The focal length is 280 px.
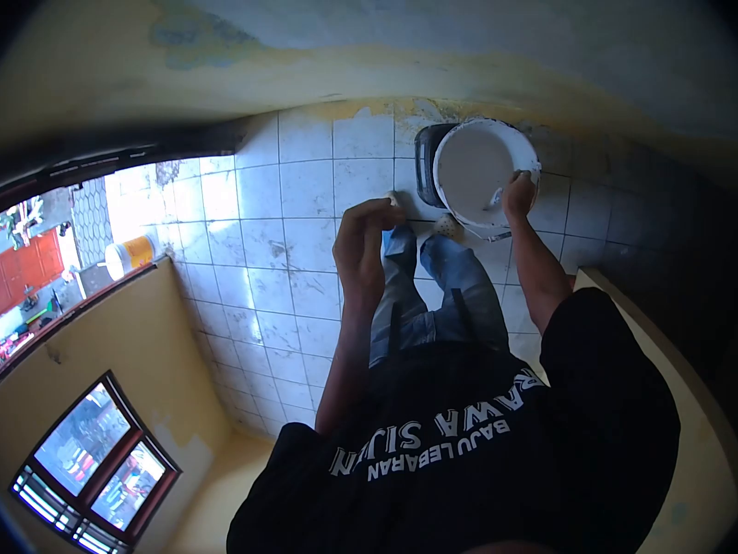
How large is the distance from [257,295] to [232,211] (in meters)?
0.572

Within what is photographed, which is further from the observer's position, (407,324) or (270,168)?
(270,168)

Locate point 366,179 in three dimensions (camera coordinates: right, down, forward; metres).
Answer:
(-0.013, -0.482, 1.345)

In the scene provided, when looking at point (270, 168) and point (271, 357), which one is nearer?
point (270, 168)

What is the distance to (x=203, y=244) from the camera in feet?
5.521

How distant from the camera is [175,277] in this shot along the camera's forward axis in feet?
6.249

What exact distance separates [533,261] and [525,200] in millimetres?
205

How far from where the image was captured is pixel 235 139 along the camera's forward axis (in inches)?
53.82

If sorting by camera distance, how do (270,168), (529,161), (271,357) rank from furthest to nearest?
(271,357)
(270,168)
(529,161)

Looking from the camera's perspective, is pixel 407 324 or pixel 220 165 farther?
pixel 220 165

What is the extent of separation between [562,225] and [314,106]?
4.655 ft

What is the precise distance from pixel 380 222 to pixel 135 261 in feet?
7.689

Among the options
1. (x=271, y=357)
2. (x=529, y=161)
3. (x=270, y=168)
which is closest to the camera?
(x=529, y=161)

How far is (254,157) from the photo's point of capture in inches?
55.70

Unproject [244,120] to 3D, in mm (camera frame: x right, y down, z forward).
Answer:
(-706, -883, 1306)

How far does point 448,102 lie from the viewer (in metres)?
1.112

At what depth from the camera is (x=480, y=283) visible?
73.0 centimetres

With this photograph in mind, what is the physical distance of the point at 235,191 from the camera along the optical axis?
1.531 m

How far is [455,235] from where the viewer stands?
131.8 centimetres

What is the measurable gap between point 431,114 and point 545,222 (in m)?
0.797

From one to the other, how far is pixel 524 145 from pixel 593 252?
108.0 centimetres

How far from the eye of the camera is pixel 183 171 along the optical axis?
61.14 inches

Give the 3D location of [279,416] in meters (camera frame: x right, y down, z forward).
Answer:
(-0.816, 1.259, 2.254)
